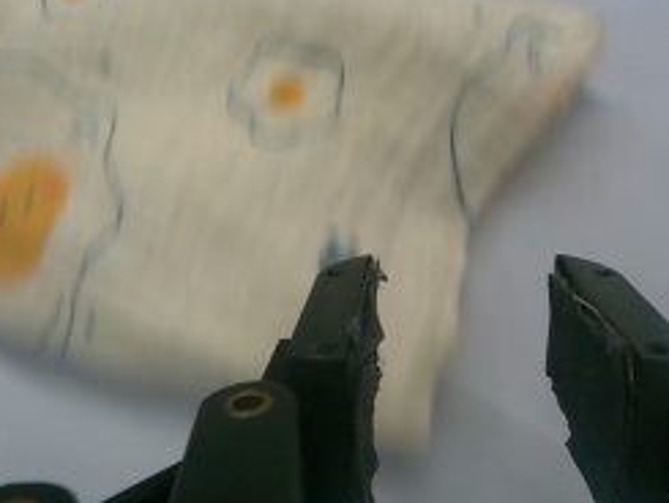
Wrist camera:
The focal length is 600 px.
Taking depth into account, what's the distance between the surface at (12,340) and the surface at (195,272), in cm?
approximately 5.9 cm

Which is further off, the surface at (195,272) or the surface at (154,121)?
the surface at (154,121)

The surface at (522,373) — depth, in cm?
approximately 14.9 cm

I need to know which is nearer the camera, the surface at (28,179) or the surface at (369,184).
the surface at (369,184)

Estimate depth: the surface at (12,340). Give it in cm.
approximately 19.1 cm

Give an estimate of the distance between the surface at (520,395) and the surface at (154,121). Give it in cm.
approximately 15.6 cm

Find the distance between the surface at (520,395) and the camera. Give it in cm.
approximately 14.6 cm

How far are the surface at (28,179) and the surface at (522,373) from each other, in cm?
approximately 17.7 cm

